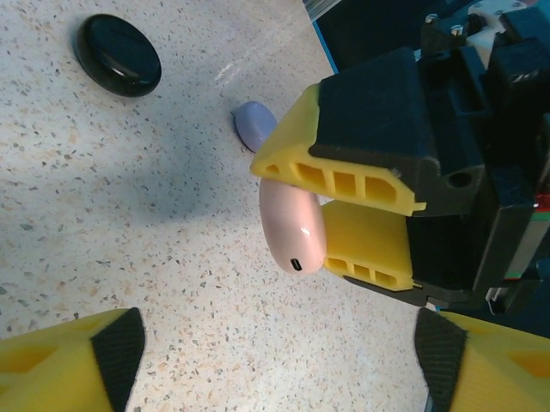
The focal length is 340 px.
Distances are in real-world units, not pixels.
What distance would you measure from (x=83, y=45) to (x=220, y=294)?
0.522ft

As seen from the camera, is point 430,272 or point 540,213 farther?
point 430,272

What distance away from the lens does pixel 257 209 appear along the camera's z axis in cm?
27.0

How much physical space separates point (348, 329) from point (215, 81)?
0.26 meters

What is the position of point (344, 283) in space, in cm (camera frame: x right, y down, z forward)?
(7.0, 8.0, 34.0)

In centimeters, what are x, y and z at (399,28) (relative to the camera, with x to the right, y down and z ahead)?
(23.9, -34.0, 63.7)

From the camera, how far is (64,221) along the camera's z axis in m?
0.15

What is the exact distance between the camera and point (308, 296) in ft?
0.92

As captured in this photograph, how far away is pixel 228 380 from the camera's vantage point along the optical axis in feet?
0.61

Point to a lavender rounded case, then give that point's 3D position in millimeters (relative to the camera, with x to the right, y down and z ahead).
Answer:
(255,124), at (-16, -68, 281)

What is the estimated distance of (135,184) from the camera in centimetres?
18.6

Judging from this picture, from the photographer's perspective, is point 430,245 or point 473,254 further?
point 430,245

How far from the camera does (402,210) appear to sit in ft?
0.34

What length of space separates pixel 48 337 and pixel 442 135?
0.11 m

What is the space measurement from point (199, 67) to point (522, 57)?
0.794 feet

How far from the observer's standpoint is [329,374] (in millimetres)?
262

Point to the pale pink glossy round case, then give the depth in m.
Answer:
(292,227), 0.122 m

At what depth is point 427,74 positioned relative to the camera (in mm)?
121

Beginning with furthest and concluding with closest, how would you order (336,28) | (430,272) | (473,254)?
1. (336,28)
2. (430,272)
3. (473,254)

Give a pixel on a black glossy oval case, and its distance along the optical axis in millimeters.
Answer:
(119, 53), 186 millimeters
